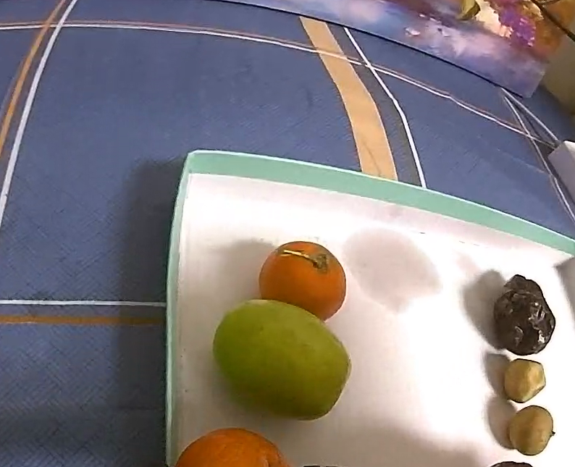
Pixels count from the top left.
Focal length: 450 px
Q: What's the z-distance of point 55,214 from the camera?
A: About 18 centimeters from the camera.
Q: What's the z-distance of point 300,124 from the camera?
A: About 27 centimeters from the camera.
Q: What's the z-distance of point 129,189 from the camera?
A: About 20 centimeters from the camera.
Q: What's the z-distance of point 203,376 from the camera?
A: About 16 centimeters from the camera.
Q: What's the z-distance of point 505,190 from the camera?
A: About 32 centimeters from the camera.
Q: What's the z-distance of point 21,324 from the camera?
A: About 15 centimeters from the camera.
